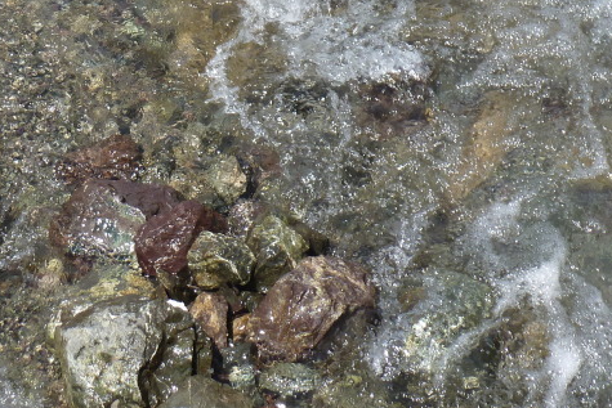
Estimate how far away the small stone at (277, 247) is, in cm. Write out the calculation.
Endpoints: (253, 281), (304, 239)
Real size ≈ 26.6 cm
Apparent size = √((304 - 253)² + (281 - 239)²) = 66 px
Focal length ≈ 1000 px
Distance = focal length × real size / apparent size = 1000 × 26.6 / 66 = 403.0 cm
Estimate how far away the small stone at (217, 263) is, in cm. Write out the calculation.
Endpoints: (187, 260), (254, 260)
Real size ≈ 26.8 cm
Apparent size = 254 - 187 = 67 px
Distance = focal length × real size / apparent size = 1000 × 26.8 / 67 = 400.0 cm
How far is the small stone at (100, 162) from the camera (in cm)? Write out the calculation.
Endpoints: (59, 165), (141, 154)
Real size ≈ 36.7 cm
Apparent size = √((141 - 59)² + (165 - 154)²) = 83 px
Distance = focal length × real size / apparent size = 1000 × 36.7 / 83 = 442.2 cm
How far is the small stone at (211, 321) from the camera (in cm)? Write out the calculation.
Endpoints: (193, 301), (228, 342)
Real size ≈ 21.3 cm
Apparent size = √((228 - 193)² + (342 - 301)²) = 54 px
Distance = focal length × real size / apparent size = 1000 × 21.3 / 54 = 394.4 cm
